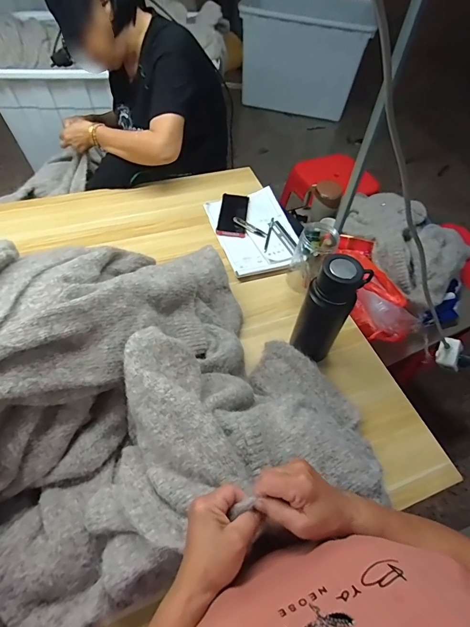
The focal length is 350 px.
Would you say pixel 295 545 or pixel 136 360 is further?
pixel 136 360

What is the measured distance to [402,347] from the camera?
0.942 m

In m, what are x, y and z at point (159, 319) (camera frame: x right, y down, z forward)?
(-0.135, 0.012, 0.631)

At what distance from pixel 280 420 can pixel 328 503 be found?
0.169 m

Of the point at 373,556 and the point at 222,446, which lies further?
the point at 222,446

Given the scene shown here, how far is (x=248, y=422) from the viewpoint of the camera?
475mm

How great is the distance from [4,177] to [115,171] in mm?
1509

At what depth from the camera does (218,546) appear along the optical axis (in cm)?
32.9

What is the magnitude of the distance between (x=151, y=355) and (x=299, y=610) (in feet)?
1.131

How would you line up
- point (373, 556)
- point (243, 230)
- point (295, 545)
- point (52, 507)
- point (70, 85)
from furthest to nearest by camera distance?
1. point (70, 85)
2. point (243, 230)
3. point (52, 507)
4. point (295, 545)
5. point (373, 556)

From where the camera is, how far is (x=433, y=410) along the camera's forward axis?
4.687 ft

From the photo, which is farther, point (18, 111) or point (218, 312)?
point (18, 111)

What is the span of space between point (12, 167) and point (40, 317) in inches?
87.59

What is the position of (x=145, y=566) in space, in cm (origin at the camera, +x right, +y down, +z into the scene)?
(-10.9, 31.1, 43.4)

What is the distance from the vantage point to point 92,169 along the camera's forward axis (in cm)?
106.8

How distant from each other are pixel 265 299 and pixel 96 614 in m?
0.615

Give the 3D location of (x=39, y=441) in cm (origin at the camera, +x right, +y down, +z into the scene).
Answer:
(-27.5, 18.1, 49.8)

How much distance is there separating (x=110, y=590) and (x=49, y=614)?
0.089 meters

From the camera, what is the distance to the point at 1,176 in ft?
6.814

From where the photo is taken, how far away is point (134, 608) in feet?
1.547

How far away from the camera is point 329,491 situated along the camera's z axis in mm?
365

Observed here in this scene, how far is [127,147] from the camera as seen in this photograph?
0.940 metres

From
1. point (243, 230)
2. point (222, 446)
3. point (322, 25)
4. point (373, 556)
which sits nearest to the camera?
point (373, 556)
